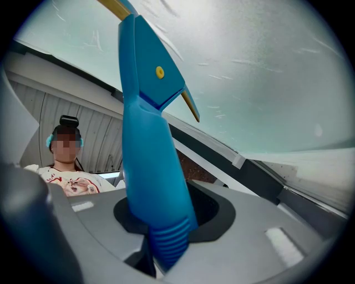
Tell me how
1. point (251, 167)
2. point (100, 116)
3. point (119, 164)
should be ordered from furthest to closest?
point (119, 164) → point (100, 116) → point (251, 167)

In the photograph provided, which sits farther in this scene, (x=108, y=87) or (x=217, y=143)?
(x=108, y=87)

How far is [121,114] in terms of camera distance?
5.038 feet

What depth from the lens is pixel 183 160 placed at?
2581 mm

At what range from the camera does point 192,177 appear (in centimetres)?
240.1

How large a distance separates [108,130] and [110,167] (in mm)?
1218

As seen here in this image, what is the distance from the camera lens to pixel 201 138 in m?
0.443

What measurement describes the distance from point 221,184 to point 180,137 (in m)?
2.319

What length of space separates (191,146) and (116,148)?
2.332 m

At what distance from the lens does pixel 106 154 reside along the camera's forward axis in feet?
5.945

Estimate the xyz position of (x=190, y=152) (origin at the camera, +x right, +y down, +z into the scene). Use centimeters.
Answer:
(23.8, 22.5, 140.9)

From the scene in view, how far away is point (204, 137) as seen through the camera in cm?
43.4

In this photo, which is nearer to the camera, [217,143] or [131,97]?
[131,97]

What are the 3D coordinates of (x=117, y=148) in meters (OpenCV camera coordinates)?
(-1.632, 0.257, 2.031)

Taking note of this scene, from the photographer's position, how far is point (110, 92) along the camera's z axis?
108.0cm

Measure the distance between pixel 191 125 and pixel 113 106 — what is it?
1.545m

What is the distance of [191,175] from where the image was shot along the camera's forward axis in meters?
2.425

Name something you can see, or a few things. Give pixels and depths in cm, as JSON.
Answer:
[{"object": "ribbed pale wall panel", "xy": [102, 133], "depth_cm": 152.0}]
